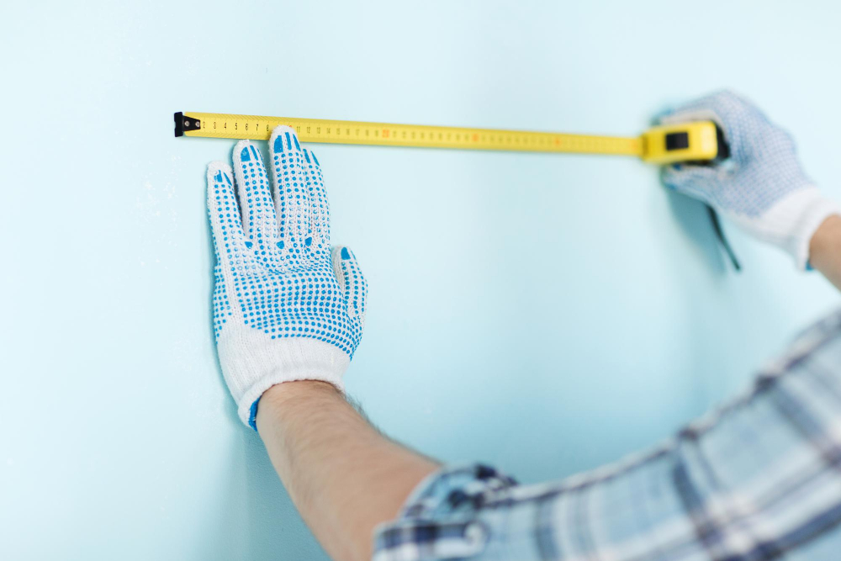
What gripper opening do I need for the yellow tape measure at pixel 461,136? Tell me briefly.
Roughly 2.1 centimeters.

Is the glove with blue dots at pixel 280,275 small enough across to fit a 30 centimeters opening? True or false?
true

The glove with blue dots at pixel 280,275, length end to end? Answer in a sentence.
I make the glove with blue dots at pixel 280,275 about 25.3 centimeters.

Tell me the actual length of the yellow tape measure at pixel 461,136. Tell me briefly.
About 52.6 centimeters.

